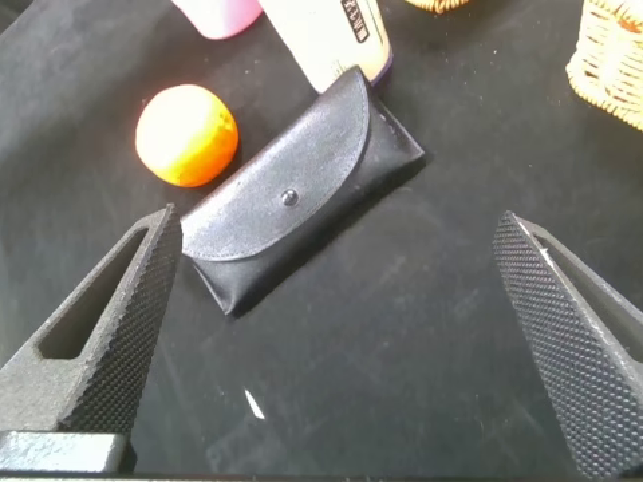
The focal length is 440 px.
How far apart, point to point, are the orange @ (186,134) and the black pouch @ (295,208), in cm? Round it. 10cm
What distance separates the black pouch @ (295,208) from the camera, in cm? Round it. 26cm
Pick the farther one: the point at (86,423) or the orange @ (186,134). The orange @ (186,134)
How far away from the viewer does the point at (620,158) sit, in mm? 227mm
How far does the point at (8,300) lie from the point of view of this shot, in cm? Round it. 39cm
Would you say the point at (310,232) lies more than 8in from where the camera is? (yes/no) Yes
